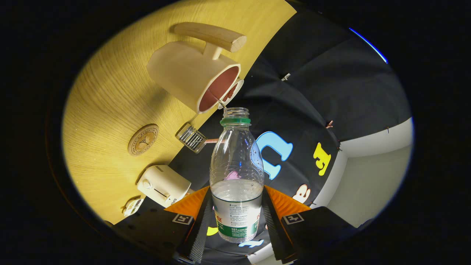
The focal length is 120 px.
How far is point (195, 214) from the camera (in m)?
0.08
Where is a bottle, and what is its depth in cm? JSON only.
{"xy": [236, 168], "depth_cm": 10.7}
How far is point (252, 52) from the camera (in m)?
0.40
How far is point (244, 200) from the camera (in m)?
0.10
